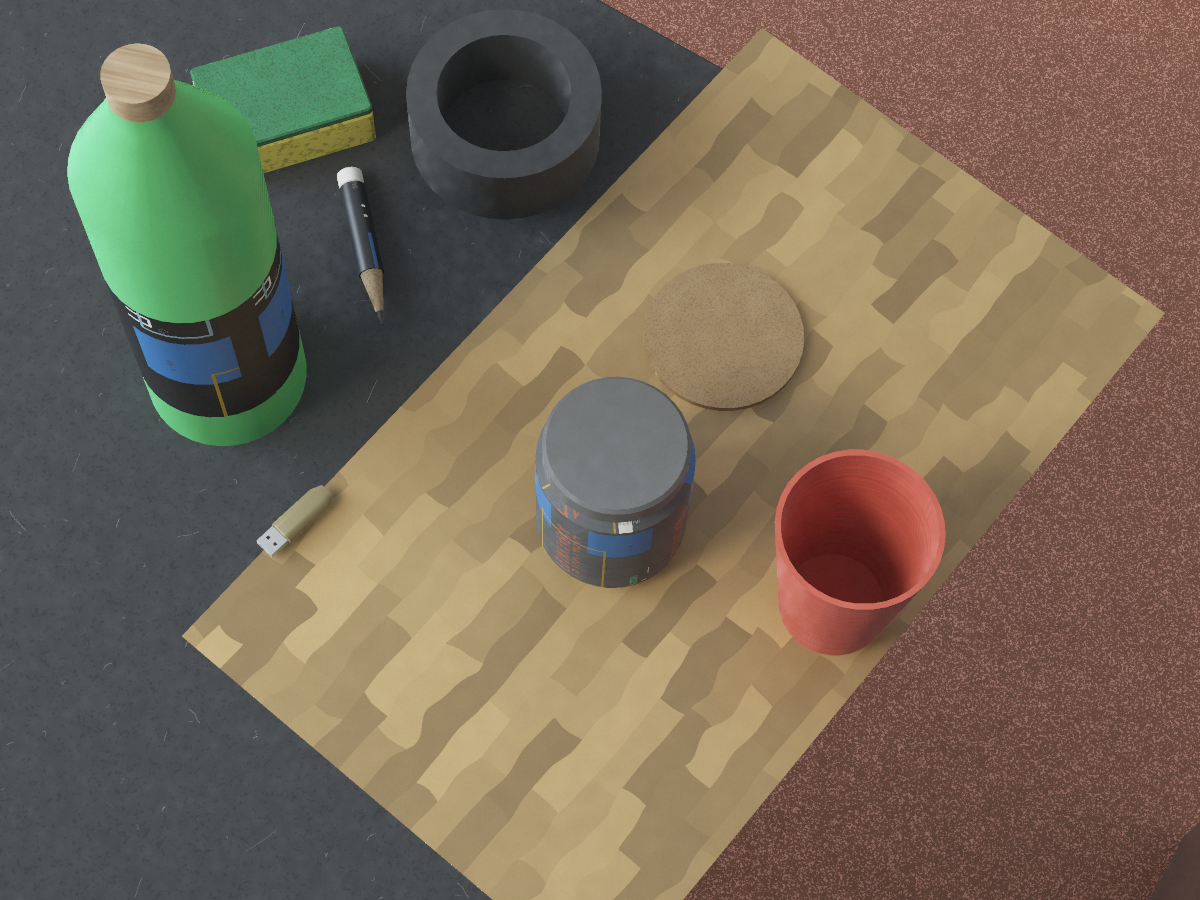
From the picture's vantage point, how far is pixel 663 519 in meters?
1.146

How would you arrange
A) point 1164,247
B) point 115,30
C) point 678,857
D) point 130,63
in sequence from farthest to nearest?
point 1164,247 > point 115,30 > point 678,857 > point 130,63

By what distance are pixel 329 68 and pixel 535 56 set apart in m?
0.118

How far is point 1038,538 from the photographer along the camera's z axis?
6.853 ft

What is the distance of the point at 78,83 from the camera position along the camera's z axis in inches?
52.72

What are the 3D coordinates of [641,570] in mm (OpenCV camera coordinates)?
(22, 63, 1203)

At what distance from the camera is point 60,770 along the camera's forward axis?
3.876 feet

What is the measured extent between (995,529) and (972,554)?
3.3 centimetres

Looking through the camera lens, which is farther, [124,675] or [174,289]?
[124,675]

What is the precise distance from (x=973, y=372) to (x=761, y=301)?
12.5cm

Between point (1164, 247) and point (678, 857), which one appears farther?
point (1164, 247)

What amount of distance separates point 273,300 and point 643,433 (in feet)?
0.647

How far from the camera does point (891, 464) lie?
1.135 metres

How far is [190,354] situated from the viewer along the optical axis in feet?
3.750

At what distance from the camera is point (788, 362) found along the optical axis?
1.275 m

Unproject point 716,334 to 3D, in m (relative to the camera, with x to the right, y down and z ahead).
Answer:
(0.065, -0.065, 1.281)

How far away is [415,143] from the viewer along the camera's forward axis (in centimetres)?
129.5

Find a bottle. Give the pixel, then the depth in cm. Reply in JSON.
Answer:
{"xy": [189, 250], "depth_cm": 104.5}
